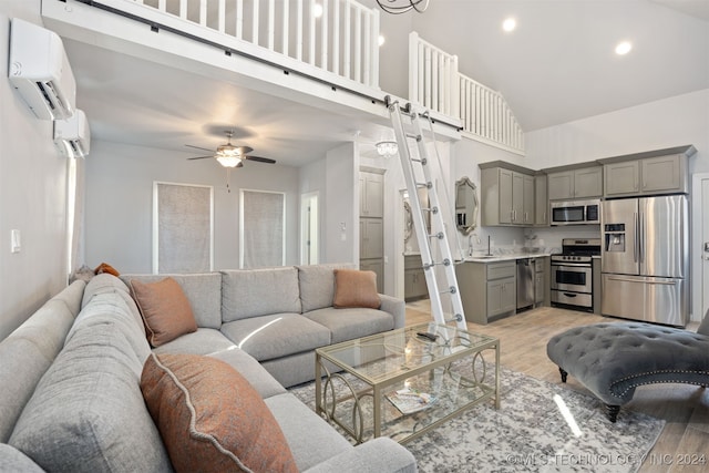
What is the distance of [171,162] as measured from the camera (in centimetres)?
543

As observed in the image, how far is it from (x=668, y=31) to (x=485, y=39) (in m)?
2.24

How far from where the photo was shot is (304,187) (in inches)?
259

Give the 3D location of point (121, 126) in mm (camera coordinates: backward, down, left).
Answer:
(-4230, -1457, 3098)

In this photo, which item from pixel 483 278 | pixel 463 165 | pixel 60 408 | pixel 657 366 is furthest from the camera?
pixel 463 165

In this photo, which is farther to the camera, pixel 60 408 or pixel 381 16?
pixel 381 16

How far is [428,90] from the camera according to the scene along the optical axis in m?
4.12

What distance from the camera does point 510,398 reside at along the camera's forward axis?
7.72 ft

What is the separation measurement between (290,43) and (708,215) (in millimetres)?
6189

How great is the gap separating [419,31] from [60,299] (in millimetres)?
6197

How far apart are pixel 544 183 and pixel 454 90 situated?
2493 mm

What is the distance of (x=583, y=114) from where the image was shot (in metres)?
5.41

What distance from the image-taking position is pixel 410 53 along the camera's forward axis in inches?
157

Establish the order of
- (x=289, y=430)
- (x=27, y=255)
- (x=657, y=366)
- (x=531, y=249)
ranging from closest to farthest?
(x=289, y=430) < (x=27, y=255) < (x=657, y=366) < (x=531, y=249)

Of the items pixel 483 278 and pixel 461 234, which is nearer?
pixel 483 278

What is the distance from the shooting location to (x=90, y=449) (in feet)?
1.83

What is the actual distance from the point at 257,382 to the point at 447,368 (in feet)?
5.18

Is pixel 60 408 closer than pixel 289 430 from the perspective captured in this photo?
Yes

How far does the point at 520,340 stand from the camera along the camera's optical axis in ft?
12.0

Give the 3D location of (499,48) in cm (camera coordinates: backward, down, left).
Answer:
(-510, -301, -231)

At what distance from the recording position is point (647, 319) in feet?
14.1

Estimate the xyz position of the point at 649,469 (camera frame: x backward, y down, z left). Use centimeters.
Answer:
(-166, 121, -154)

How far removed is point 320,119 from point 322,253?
7.83 feet
